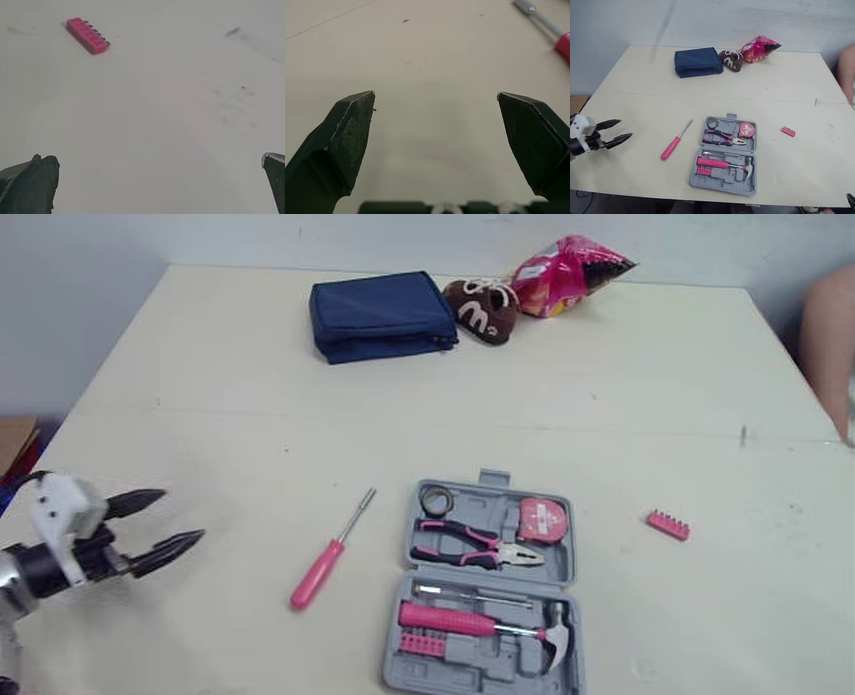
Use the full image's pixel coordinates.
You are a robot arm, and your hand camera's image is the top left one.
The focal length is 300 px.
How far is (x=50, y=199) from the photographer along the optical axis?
9.2 cm

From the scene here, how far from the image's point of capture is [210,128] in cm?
27.4

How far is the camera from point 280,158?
9.2cm

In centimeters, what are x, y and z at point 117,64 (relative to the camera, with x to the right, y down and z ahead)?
(-2.6, -4.2, 30.4)

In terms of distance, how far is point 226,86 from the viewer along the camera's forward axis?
1.092ft

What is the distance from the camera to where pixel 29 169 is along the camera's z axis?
0.077 m

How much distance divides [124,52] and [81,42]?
0.148 ft

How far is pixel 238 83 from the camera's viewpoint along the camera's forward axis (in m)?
0.345

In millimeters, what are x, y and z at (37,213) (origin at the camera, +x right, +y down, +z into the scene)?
(-28, 28, 78)

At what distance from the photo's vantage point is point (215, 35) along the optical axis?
409 mm

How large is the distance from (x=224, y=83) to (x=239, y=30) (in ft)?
0.474

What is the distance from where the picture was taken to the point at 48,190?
3.55 inches

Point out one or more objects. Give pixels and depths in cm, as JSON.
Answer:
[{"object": "bit holder", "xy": [87, 35], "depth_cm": 31.0}]
